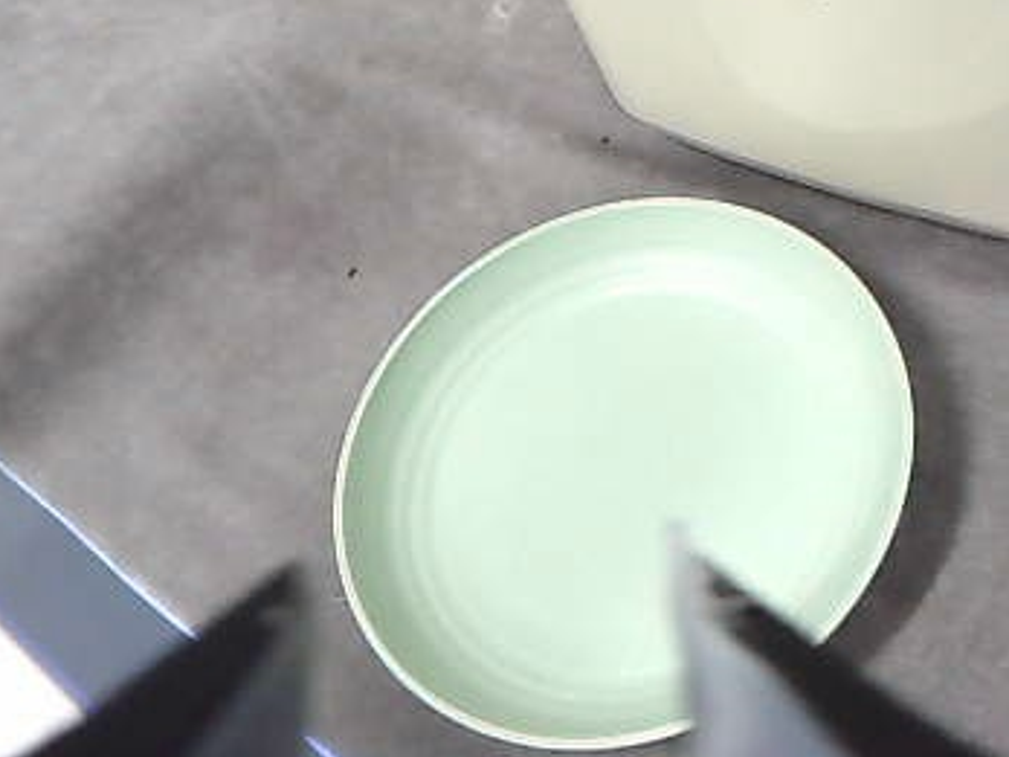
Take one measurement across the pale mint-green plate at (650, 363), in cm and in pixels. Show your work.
True size ~ 19.7 cm
Edges: (366, 636), (872, 302)
Apparent size = sqrt((872 - 366)**2 + (636 - 302)**2) = 606 px
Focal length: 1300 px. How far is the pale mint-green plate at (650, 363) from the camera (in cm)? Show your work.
Depth = focal length * true size / apparent size = 1300 * 19.7 / 606 = 42.3 cm
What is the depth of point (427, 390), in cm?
48.9
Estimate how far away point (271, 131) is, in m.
0.624
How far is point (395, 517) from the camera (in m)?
0.473
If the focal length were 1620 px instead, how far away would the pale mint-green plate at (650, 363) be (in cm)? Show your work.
Depth = focal length * true size / apparent size = 1620 * 19.7 / 606 = 52.7 cm
